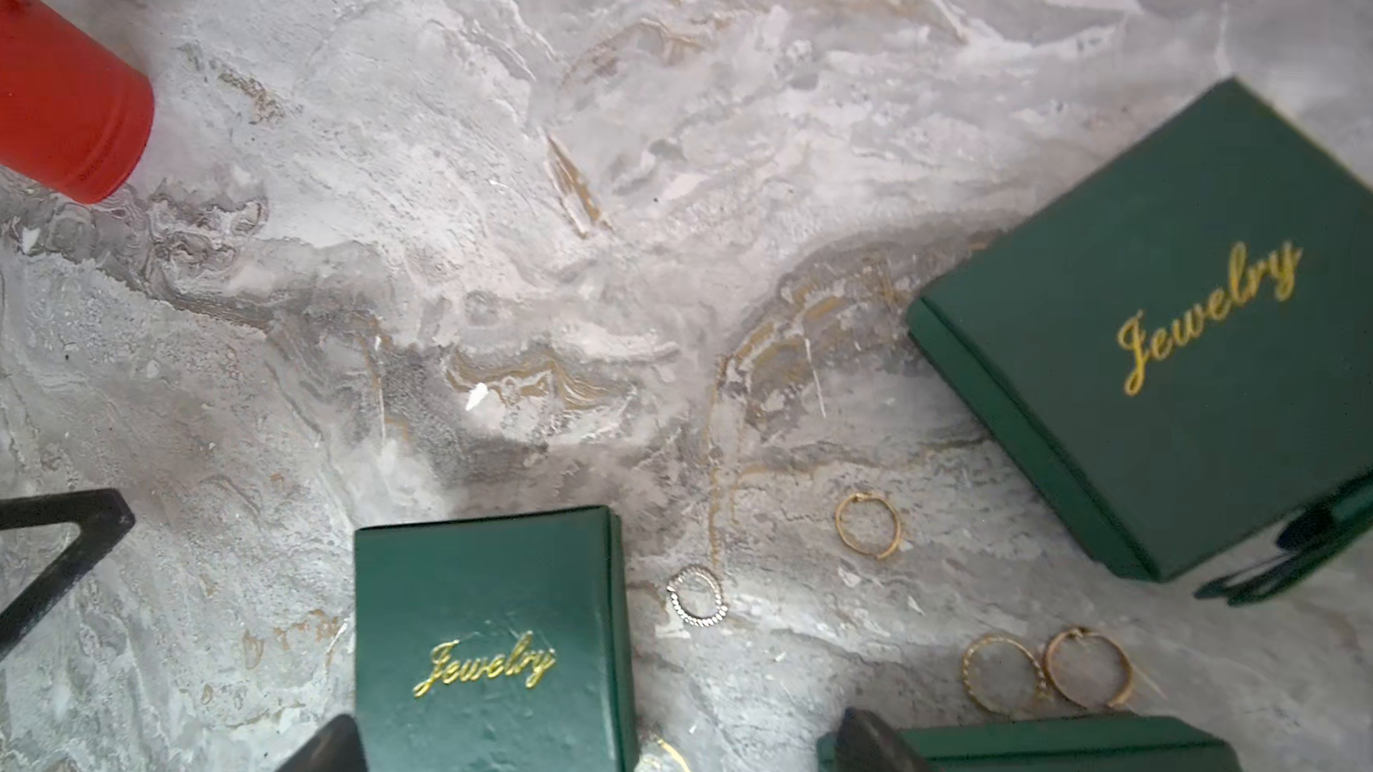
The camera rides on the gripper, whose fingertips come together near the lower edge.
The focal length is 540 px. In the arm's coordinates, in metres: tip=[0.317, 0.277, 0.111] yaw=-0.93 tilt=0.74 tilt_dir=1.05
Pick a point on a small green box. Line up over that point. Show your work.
Small green box: pixel (492, 611)
Spot straight below the gripper: (709, 653)
Offset right in the image ~ -0.060 m
Offset up in the image ~ 0.015 m
Image right, in the arm's axes = (cos(yaw), sin(yaw)) = (cos(-0.93), sin(-0.93)) = (0.598, -0.802)
Image up, in the arm's axes = (-sin(yaw), cos(yaw)) = (0.802, 0.598)
Move = offset right * image right + offset up * image up = -0.060 * (0.598, -0.802) + 0.015 * (0.802, 0.598) = (-0.024, 0.057) m
Target = tip + move = (0.317, 0.277) + (-0.024, 0.057) = (0.293, 0.334) m
Distance to move = sqrt((-0.024)**2 + 0.057**2) = 0.062 m
Lined up already (within 0.02 m)? 0.062 >= 0.02, so no
